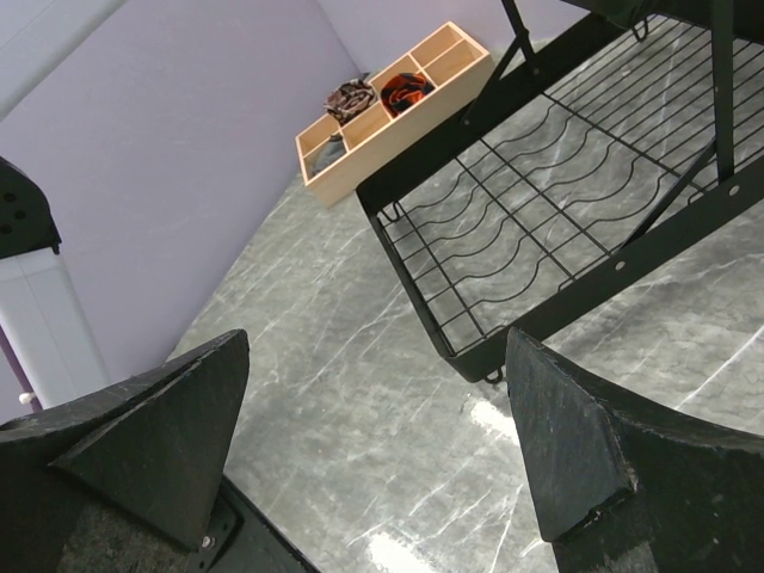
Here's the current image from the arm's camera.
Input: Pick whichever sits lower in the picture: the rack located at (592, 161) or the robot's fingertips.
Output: the robot's fingertips
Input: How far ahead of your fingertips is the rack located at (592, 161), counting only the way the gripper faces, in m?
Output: 0.331 m
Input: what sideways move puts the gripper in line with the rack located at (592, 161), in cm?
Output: 21.2 cm to the right
